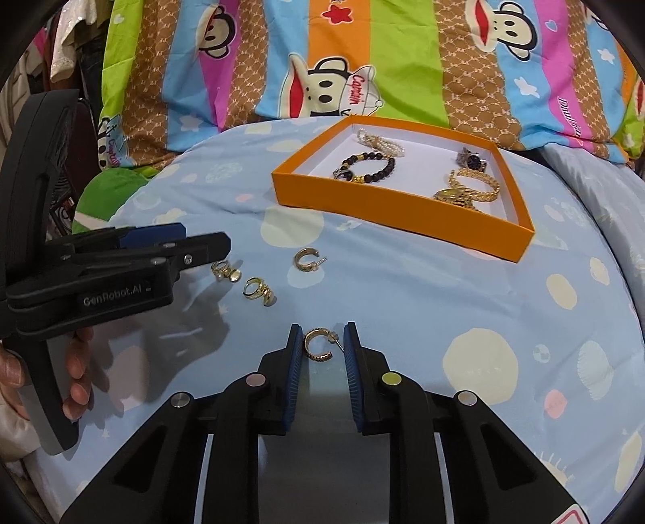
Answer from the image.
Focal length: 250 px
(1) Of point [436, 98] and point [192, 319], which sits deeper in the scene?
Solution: I'd go with point [436, 98].
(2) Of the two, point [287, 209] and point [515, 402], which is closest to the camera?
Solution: Point [515, 402] is nearer the lens.
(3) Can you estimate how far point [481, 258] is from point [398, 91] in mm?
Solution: I get 404 millimetres.
